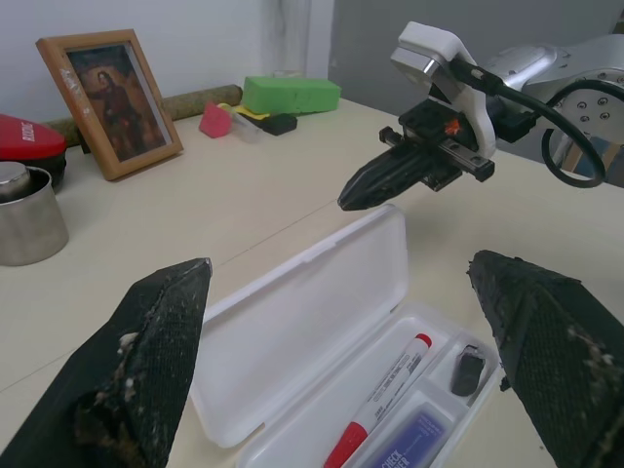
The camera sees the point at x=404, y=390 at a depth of 28 cm.
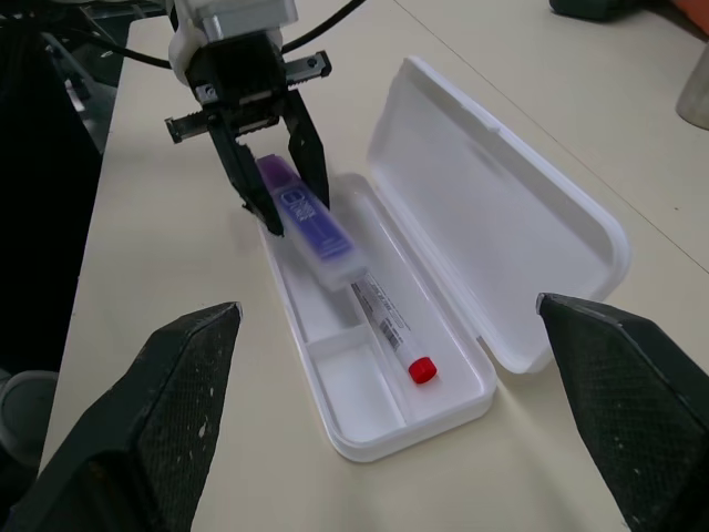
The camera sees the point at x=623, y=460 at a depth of 7 cm.
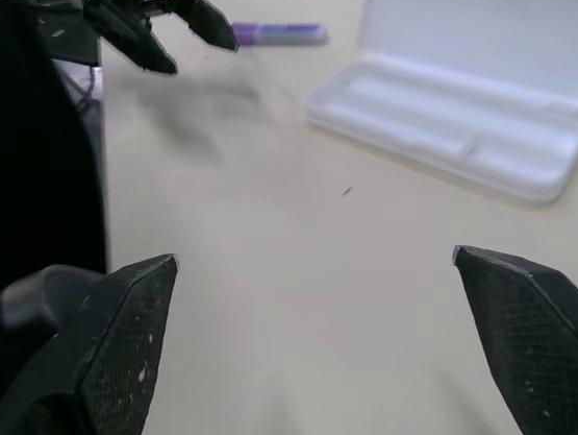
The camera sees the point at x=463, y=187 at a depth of 27 cm.
